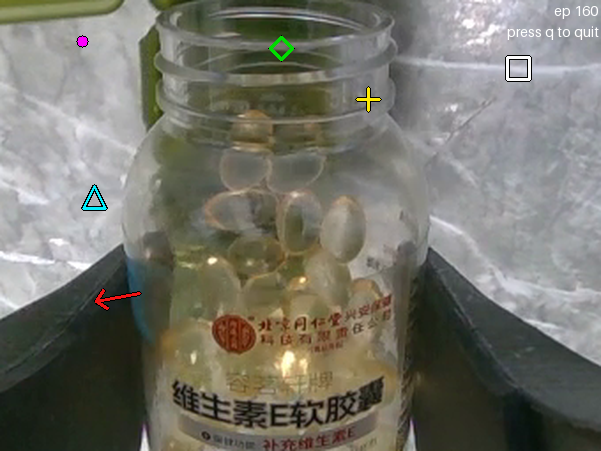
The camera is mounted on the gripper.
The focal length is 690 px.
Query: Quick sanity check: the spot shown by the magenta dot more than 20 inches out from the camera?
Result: no
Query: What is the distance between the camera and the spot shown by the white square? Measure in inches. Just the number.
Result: 6.2
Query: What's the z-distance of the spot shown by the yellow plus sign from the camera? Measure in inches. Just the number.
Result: 4.2
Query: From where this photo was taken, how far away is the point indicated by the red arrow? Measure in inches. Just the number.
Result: 4.2
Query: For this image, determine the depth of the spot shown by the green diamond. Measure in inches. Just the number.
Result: 3.9
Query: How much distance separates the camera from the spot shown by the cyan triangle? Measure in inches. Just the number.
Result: 7.4
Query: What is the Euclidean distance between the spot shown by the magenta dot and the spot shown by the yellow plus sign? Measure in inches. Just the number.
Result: 3.3
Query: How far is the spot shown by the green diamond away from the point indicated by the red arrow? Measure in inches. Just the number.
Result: 1.8
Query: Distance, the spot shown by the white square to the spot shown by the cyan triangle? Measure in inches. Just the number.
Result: 4.5
